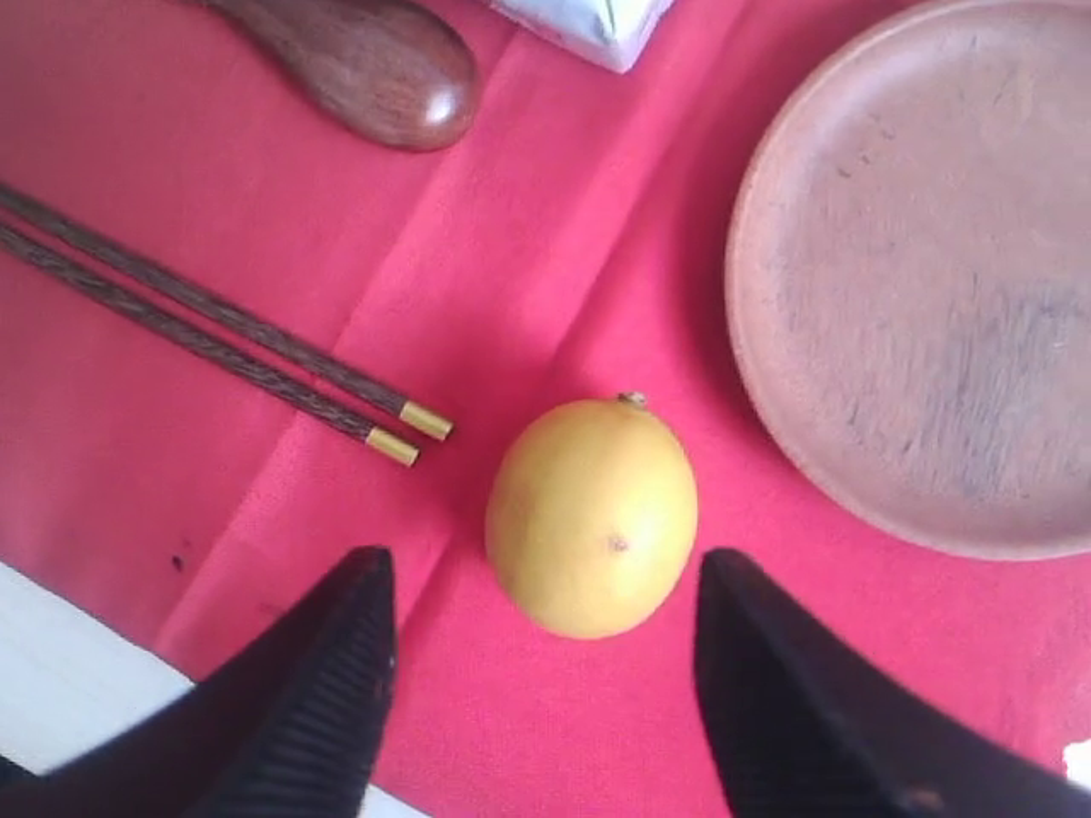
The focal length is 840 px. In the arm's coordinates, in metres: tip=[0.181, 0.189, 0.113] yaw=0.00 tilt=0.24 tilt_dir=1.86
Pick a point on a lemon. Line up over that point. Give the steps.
Lemon: pixel (592, 517)
Spot straight below the gripper: (566, 480)
Offset right in the image ≈ 0.006 m
Offset up in the image ≈ -0.008 m
Image right, in the arm's axes = (cos(yaw), sin(yaw)) = (cos(0.00), sin(0.00)) = (1.000, 0.000)
Image up, in the arm's axes = (-sin(yaw), cos(yaw)) = (0.000, 1.000)
Move = offset right × image right + offset up × image up = 0.006 × (1.000, 0.000) + (-0.008) × (0.000, 1.000) = (0.006, -0.008) m
New position = tip + move = (0.181, 0.189) + (0.006, -0.008) = (0.187, 0.181) m
Length of the move = √(0.006² + (-0.008)²) = 0.010 m
Lined up to begin with (within 0.02 m)? 0.010 < 0.02, so yes
